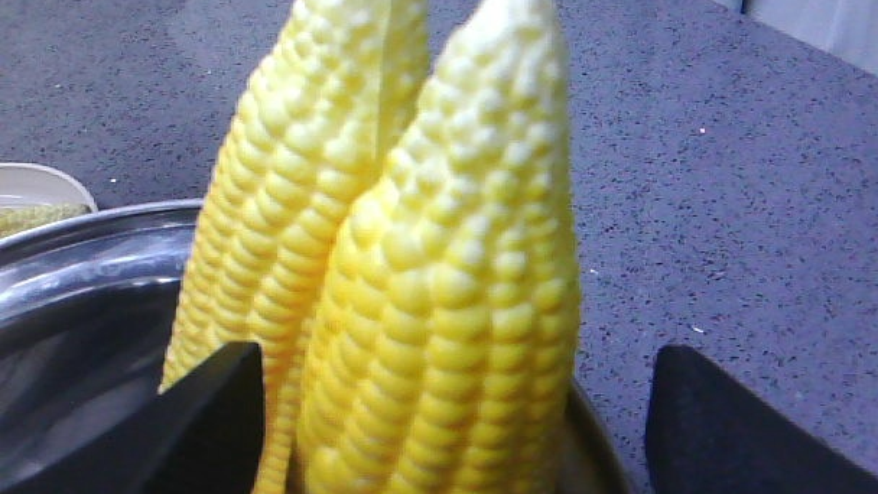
How far forward, along the gripper's axis, is the plate at pixel (x=78, y=366) from the tips of the jaws in inches? No need to be exact. Return JSON. Answer: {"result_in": 3}
In which lateral direction, left or right, does the plate at pixel (x=78, y=366) sit relative to the gripper? Return JSON. Answer: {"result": "left"}
In your own frame, how far and which ways do you need to move to touch the gripped cob at pixel (x=325, y=106) in inches? No need to be exact. Return JSON. Count left and down and forward as positive. Answer: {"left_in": 1, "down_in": -2, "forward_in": 0}
